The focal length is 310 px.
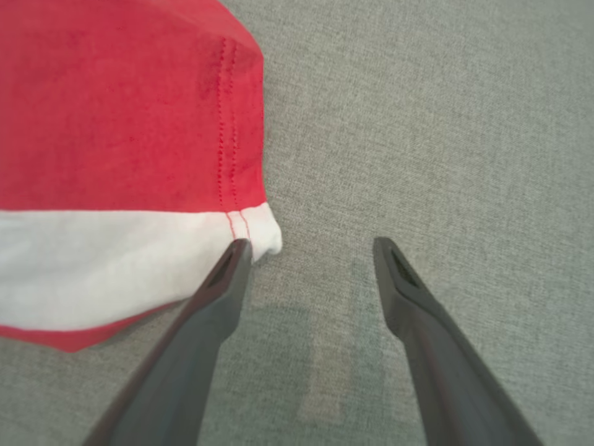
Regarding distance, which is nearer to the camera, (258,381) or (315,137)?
(258,381)

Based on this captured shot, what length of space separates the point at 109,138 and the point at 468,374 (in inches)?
4.44

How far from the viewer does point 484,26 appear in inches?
6.94

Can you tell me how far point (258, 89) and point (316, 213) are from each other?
0.055 metres

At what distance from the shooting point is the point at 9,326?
90 millimetres

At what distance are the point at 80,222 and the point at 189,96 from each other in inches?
2.08

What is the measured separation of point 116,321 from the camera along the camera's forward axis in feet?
0.317

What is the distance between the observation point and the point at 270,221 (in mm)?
110

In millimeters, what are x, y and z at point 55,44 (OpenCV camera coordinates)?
(-69, -51, 85)

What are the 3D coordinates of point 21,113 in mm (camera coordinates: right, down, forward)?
(-77, -30, 83)

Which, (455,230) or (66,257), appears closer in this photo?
(66,257)

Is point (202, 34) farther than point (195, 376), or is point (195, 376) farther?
point (202, 34)

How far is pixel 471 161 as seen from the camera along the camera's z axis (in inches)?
5.90

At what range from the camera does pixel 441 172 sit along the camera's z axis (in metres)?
0.146

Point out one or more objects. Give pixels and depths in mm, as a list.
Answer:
- garment (59, 124): 86 mm

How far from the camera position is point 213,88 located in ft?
0.352

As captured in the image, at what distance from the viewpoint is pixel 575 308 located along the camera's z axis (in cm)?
14.4

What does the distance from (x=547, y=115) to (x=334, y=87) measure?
0.409 ft
